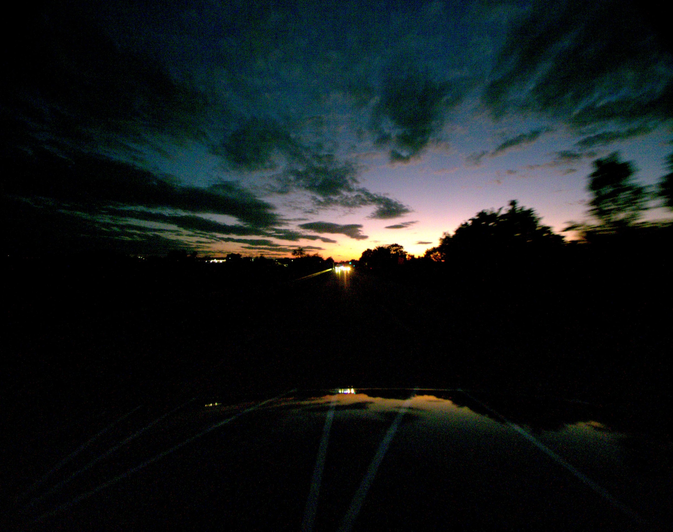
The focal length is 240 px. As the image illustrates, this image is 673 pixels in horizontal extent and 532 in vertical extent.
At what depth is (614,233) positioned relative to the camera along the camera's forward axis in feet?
58.5

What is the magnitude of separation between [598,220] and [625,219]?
56.6 inches

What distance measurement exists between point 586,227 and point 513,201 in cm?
893

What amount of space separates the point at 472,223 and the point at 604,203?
17417 millimetres

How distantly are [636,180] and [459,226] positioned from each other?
2276 cm

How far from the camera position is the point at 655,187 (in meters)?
14.9

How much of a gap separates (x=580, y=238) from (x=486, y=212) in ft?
49.3

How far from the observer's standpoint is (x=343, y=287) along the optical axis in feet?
59.3

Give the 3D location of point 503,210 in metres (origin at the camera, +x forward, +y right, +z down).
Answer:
(33.77, 23.65, -8.27)

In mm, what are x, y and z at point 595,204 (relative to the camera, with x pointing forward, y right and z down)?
(18762, 20443, -5066)

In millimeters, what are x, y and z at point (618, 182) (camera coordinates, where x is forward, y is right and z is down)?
(18000, 21345, -6527)

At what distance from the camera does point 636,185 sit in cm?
1667

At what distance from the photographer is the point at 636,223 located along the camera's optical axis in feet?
56.5

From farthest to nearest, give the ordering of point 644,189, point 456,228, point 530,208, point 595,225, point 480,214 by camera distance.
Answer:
1. point 456,228
2. point 480,214
3. point 530,208
4. point 595,225
5. point 644,189

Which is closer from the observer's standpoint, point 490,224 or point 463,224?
point 490,224

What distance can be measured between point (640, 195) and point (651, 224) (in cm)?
214

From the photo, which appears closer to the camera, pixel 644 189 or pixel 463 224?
pixel 644 189

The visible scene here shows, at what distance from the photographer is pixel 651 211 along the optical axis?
54.5ft

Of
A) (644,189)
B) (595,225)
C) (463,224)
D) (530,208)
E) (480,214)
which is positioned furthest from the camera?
(463,224)

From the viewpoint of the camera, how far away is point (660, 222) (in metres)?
16.1

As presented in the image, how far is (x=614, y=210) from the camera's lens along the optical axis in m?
17.0

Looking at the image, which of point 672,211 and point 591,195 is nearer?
point 672,211

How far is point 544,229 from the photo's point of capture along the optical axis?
27.0m
